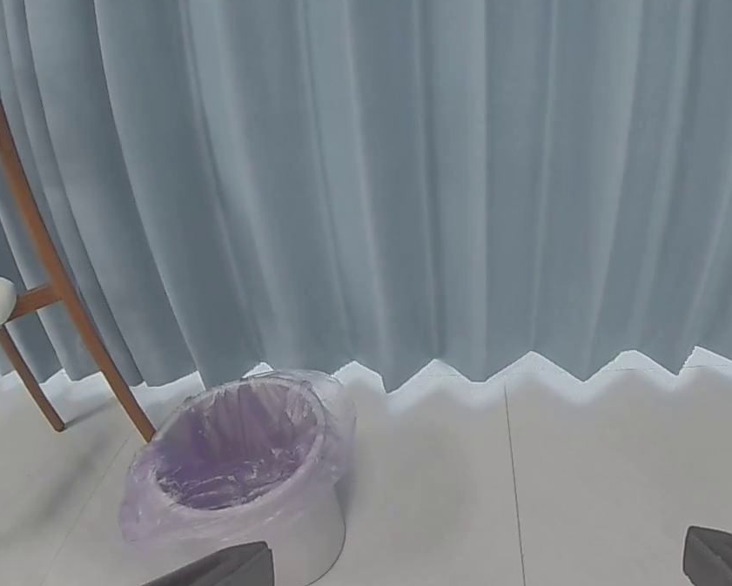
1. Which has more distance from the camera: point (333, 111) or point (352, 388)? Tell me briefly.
It's point (352, 388).
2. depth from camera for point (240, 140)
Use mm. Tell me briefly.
Point (240, 140) sits about 708 millimeters away.
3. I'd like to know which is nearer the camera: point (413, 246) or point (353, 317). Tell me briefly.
Point (413, 246), by the look of it.
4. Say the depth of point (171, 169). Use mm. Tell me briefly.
About 791 millimeters from the camera.
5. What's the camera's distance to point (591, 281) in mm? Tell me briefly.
Around 715 millimeters.
